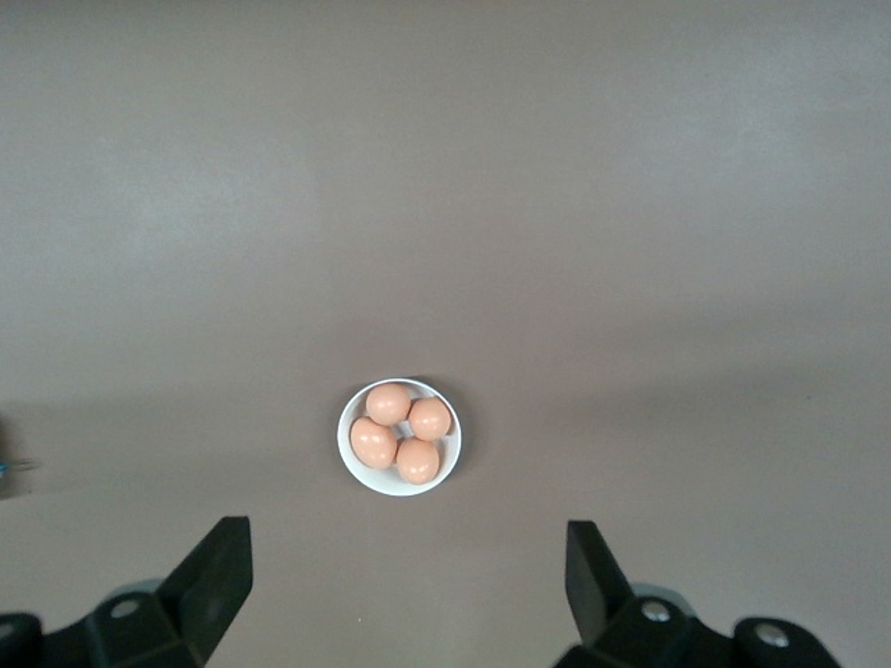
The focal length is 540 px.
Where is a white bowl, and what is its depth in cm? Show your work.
Position in the image: (384, 480)
Edge pixels: (337, 437), (460, 437)
Span in pixels = 460 − 337 = 123 px
Physical span ≈ 11.9 cm
Distance from the camera = focal length × physical span / span in pixels = 540 × 11.9 / 123 = 52.2 cm
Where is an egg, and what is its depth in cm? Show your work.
Position in the image: (419, 455)
Edge pixels: (418, 439), (418, 483)
Span in pixels = 483 − 439 = 44 px
Physical span ≈ 4.2 cm
Distance from the camera = focal length × physical span / span in pixels = 540 × 4.2 / 44 = 51.5 cm
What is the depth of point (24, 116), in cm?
51.0
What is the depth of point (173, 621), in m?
0.110
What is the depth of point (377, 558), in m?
0.590
